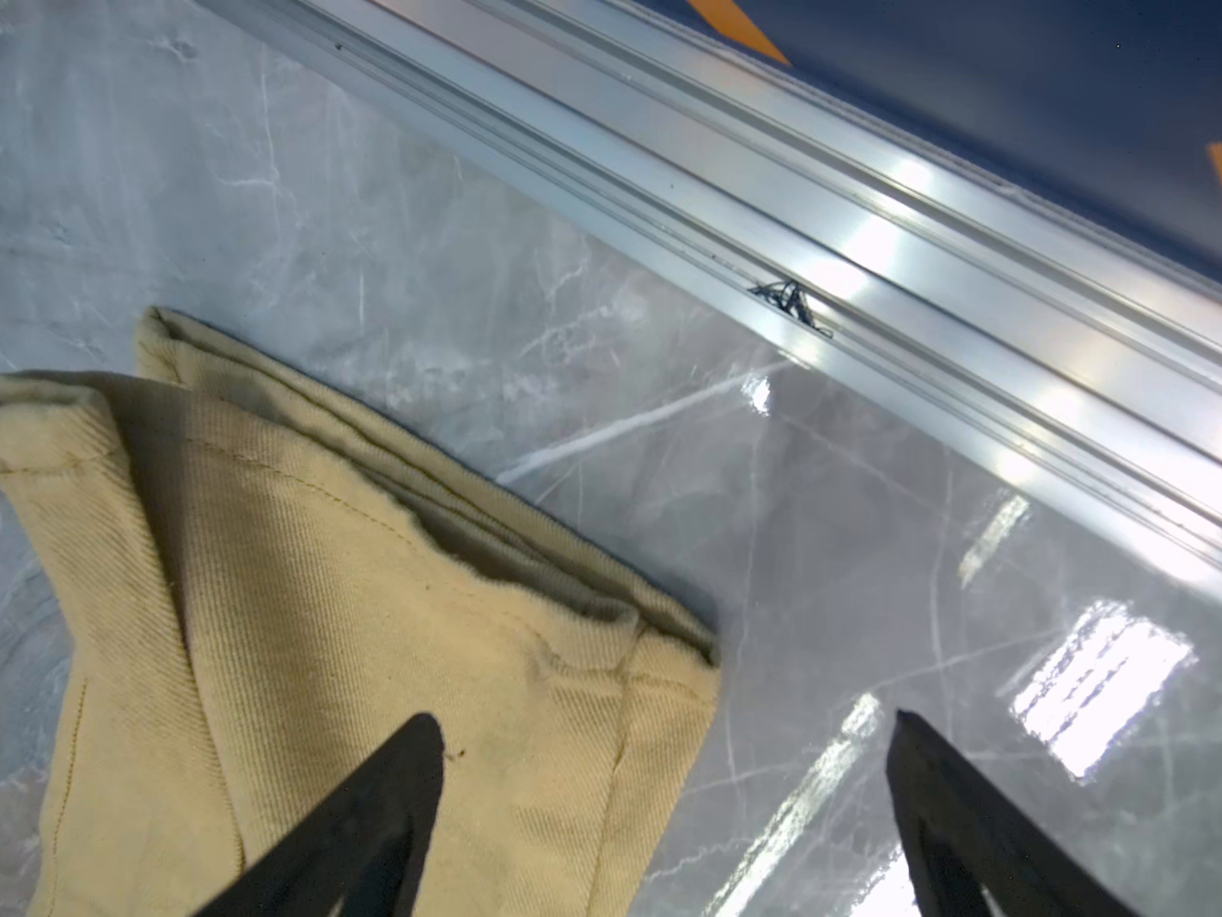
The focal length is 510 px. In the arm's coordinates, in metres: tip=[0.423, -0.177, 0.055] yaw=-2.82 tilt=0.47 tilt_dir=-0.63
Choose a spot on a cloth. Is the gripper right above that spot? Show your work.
Cloth: at (301, 584)
Going straight down, the gripper lands at: (713, 642)
Gap right in the image ≈ -0.128 m
Gap up in the image ≈ 0.006 m
Image right, in the arm's axes = (cos(yaw), sin(yaw)) = (cos(-2.82), sin(-2.82)) = (-0.949, -0.316)
Image up, in the arm's axes = (-sin(yaw), cos(yaw)) = (0.316, -0.949)
Move = gap right · image right + gap up · image up = -0.128 · (-0.949, -0.316) + 0.006 · (0.316, -0.949) = (0.123, 0.035) m
Target = tip + move = (0.423, -0.177) + (0.123, 0.035) = (0.546, -0.142) m
Distance to move = √(0.123² + 0.035²) = 0.128 m
Lined up (within 0.02 m)? 0.128 ≥ 0.02, so no
